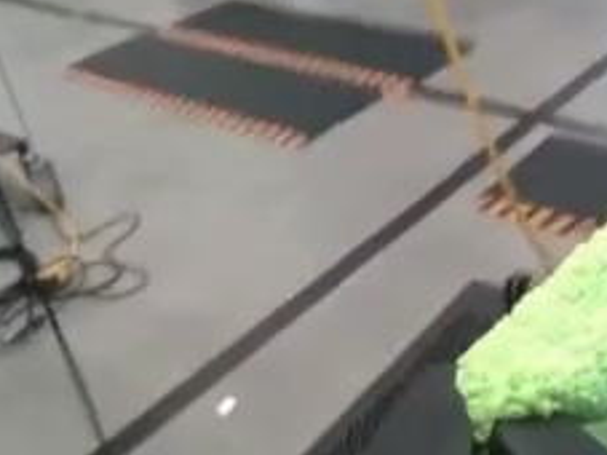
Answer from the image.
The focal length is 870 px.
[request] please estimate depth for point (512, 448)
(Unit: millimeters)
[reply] The depth is 79 millimeters.
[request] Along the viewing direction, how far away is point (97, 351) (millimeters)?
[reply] I'd estimate 2195 millimeters.
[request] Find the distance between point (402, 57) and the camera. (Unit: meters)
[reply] Roughly 3.461 meters.
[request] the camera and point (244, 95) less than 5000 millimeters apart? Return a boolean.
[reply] true
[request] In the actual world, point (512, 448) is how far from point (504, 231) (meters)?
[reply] It's about 2.323 meters.
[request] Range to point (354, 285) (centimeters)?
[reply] The depth is 224.5 centimeters.
